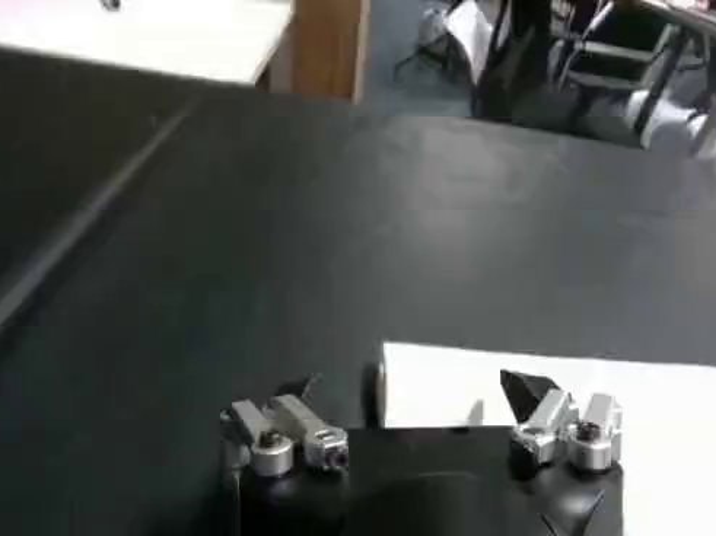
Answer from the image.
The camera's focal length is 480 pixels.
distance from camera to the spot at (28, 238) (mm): 303
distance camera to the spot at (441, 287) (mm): 311
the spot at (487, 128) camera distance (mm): 517
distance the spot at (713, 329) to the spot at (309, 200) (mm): 298
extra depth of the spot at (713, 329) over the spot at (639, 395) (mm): 62
